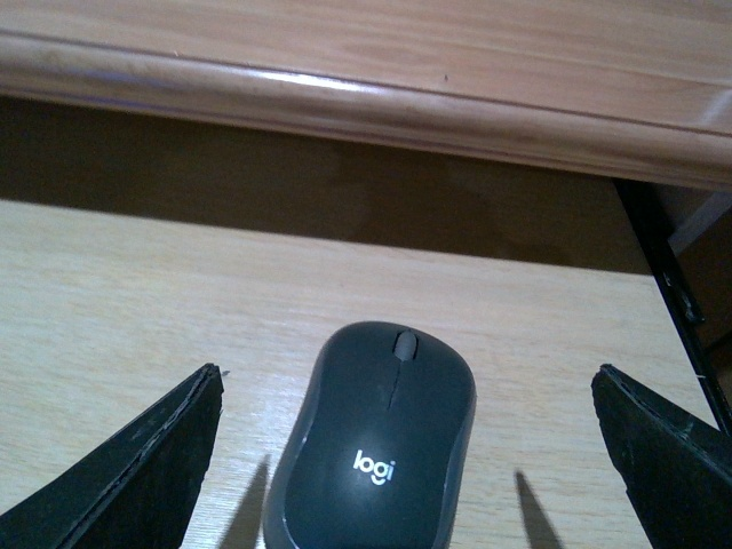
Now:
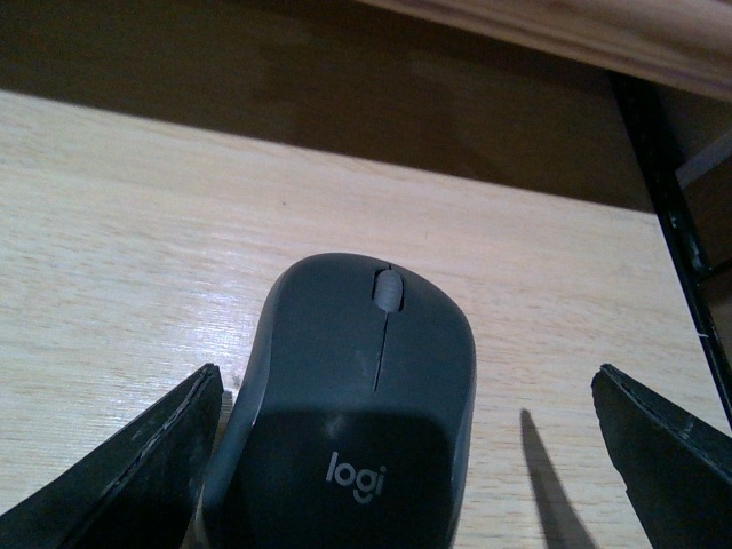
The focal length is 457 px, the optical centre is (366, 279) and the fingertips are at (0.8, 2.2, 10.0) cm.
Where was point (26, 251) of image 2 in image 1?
[167, 326]
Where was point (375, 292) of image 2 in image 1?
[395, 347]
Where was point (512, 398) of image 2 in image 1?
[527, 429]
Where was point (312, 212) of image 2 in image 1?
[364, 291]
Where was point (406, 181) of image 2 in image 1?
[435, 263]
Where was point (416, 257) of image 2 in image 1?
[444, 321]
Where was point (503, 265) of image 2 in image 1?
[517, 324]
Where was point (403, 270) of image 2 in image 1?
[418, 332]
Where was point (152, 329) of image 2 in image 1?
[252, 379]
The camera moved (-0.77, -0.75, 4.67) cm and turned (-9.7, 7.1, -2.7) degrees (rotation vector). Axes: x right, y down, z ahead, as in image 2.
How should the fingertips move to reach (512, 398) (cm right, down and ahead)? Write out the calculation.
Match in image 1: (527, 429)
Lens distortion: small
Corrected for the turn = (527, 429) rotated by (9.7, -7.1, 2.7) degrees = (456, 349)
Shift in x = 456 − 512 = -56 px
Pixels from centre = 456 − 366 = 90 px
Depth = (focal length × move right − pixels from centre × move ahead) ÷ shift = (457 × (-0.77) − 90 × 4.67) ÷ (-56) = (-351.89 − 420.3) ÷ (-56) = -772.19 ÷ (-56) = 13.8 cm
Right of the camera = (x − centre x) × depth ÷ focal length = (512 − 366) × 13.8 ÷ 457 = 4.4 cm
Down from the camera = (y − centre y) × depth ÷ focal length = (398 − 279) × 13.8 ÷ 457 = 3.6 cm
Offset = (right, down, depth) − fingertips = (4.4, 3.6, 13.8) − (0.8, 2.2, 10.0) = (3.6, 1.4, 3.8) cm
Would closing now pinch that exact spot? no
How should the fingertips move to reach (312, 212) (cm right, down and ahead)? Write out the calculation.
Match in image 1: (364, 291)
Lens distortion: small
Corrected for the turn = (364, 291) rotated by (9.7, -7.1, 2.7) degrees = (308, 211)
Shift in x = 308 − 312 = -4 px, too small to triangulate
Depth ≈ 15.2 cm
Right of the camera = (x − centre x) × depth ÷ focal length = (312 − 366) × 15.2 ÷ 457 = -1.8 cm
Down from the camera = (y − centre y) × depth ÷ focal length = (212 − 279) × 15.2 ÷ 457 = -2.2 cm
Offset = (right, down, depth) − fingertips = (-1.8, -2.2, 15.2) − (0.8, 2.2, 10.0) = (-2.6, -4.4, 5.2) cm
Would closing now pinch that exact spot? no
